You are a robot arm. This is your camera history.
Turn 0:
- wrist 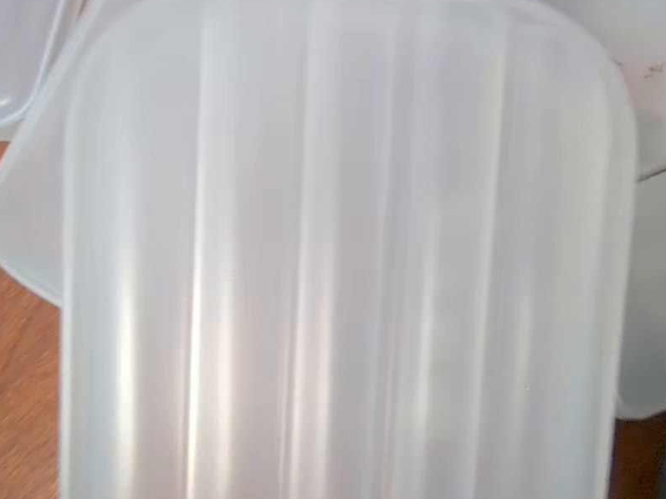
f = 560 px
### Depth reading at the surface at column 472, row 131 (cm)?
7.7 cm

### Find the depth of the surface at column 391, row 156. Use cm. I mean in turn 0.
7.5 cm

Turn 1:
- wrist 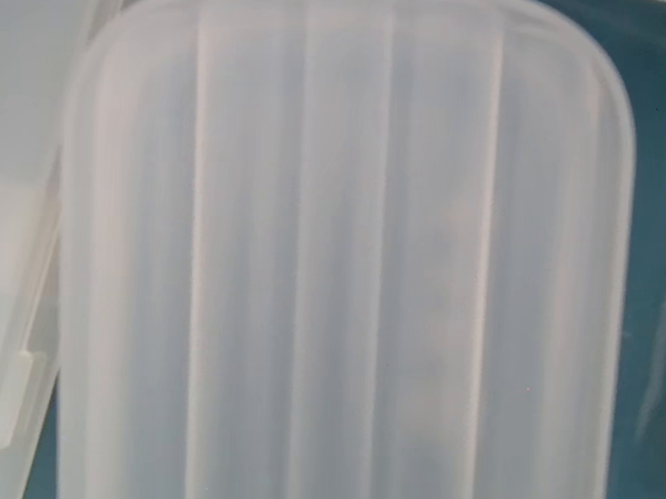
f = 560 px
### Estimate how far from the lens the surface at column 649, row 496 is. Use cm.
12.3 cm

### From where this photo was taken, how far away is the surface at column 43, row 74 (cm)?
11.2 cm

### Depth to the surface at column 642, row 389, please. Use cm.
12.7 cm

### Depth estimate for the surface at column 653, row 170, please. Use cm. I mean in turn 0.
20.2 cm

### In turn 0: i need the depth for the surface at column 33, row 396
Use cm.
20.8 cm

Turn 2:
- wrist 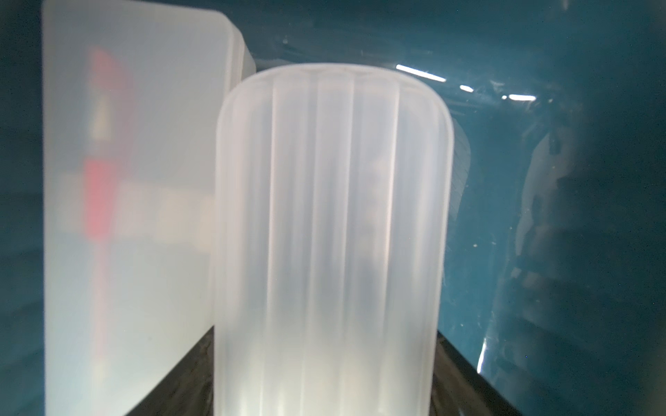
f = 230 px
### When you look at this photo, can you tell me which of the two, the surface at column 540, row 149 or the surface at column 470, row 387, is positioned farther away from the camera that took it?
The surface at column 540, row 149

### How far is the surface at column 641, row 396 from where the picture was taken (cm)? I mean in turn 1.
12.7 cm

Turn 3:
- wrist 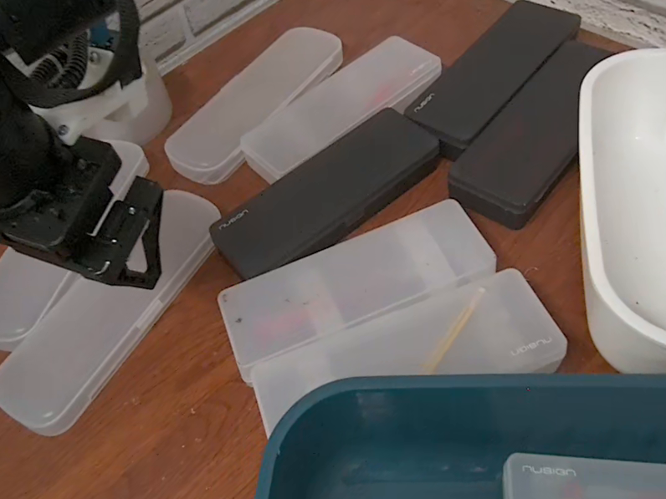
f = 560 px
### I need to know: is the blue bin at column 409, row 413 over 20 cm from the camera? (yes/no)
Yes

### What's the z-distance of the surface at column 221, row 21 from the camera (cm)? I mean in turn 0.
7.6 cm

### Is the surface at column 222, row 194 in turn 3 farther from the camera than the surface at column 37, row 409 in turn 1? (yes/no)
Yes

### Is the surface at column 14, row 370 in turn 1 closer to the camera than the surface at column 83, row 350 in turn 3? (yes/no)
Yes

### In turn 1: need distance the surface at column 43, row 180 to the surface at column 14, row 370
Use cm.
3.5 cm

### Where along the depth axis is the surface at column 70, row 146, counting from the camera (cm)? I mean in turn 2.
8.7 cm

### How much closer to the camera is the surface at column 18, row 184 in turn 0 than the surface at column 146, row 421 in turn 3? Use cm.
16.7 cm

